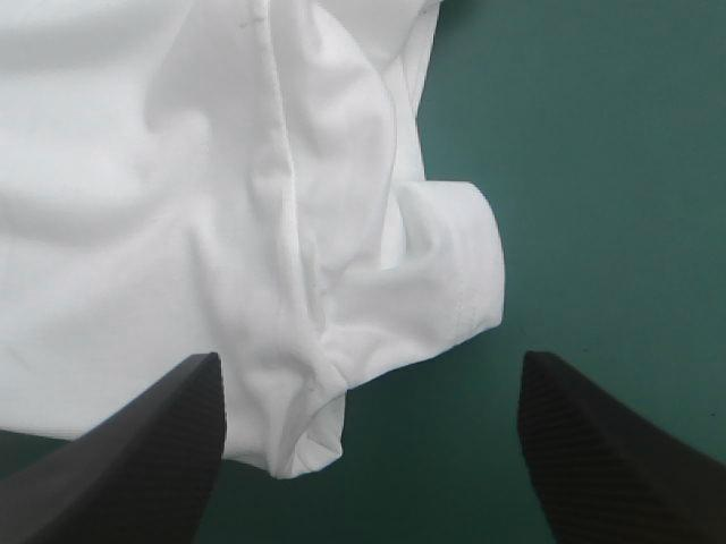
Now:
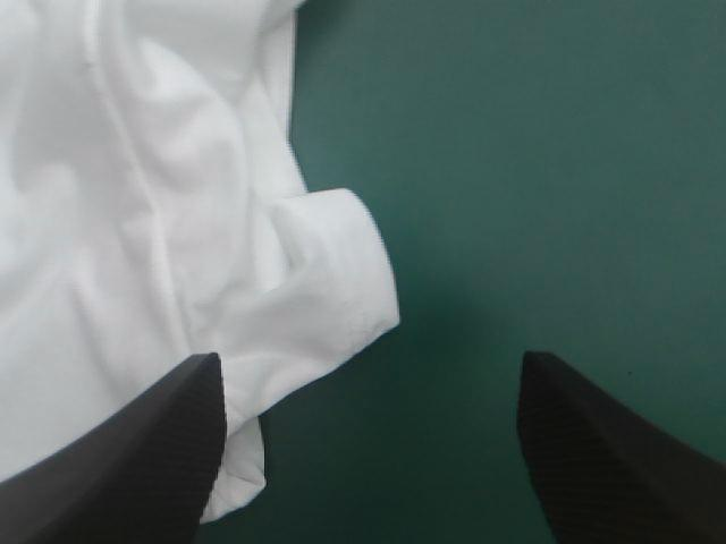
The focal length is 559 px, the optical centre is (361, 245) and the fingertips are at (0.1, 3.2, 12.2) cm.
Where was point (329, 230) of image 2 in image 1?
[456, 220]
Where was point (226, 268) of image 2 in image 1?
[359, 238]
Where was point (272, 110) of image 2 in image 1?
[408, 94]
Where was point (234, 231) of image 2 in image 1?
[372, 205]
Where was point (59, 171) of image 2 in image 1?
[195, 117]
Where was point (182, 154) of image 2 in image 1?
[333, 121]
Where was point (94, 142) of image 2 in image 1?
[239, 95]
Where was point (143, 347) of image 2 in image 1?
[258, 299]
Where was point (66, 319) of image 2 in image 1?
[179, 259]
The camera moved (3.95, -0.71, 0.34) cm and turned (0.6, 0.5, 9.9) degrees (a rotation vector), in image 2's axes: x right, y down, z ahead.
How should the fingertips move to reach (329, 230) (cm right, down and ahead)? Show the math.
In image 1: (456, 220)
Lens distortion: small
With the camera's turn undone = (456, 220) rotated by (-0.6, -0.5, -9.9) degrees = (446, 210)
Parallax in x = 446 − 329 = 117 px
Pixels from centre = 446 − 361 = 85 px
Depth = (focal length × move right − pixels from centre × move ahead) / parallax = (559 × 3.95 − 85 × 0.34) / 117 = (2208.05 − 28.9) / 117 = 2179.15 / 117 = 18.6 cm
Right of the camera = (x − centre x) × depth / focal length = (329 − 361) × 18.6 / 559 = -1.1 cm
Down from the camera = (y − centre y) × depth / focal length = (230 − 245) × 18.6 / 559 = -0.5 cm
Offset = (right, down, depth) − fingertips = (-1.1, -0.5, 18.6) − (0.1, 3.2, 12.2) = (-1.2, -3.7, 6.4) cm
Between the fingers? no
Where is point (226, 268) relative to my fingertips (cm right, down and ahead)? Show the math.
In image 1: (359, 238)
Lens distortion: small
With the camera's turn undone = (359, 238) rotated by (-0.6, -0.5, -9.9) degrees = (353, 245)
Parallax in x = 353 − 226 = 127 px
Pixels from centre = 353 − 361 = -8 px
Depth = (focal length × move right − pixels from centre × move ahead) / parallax = (559 × 3.95 − (-8) × 0.34) / 127 = (2208.05 − (-2.72)) / 127 = 2210.77 / 127 = 17.4 cm
Right of the camera = (x − centre x) × depth / focal length = (226 − 361) × 17.4 / 559 = -4.2 cm
Down from the camera = (y − centre y) × depth / focal length = (268 − 245) × 17.4 / 559 = 0.7 cm
Offset = (right, down, depth) − fingertips = (-4.2, 0.7, 17.4) − (0.1, 3.2, 12.2) = (-4.3, -2.5, 5.2) cm
Between the fingers? no
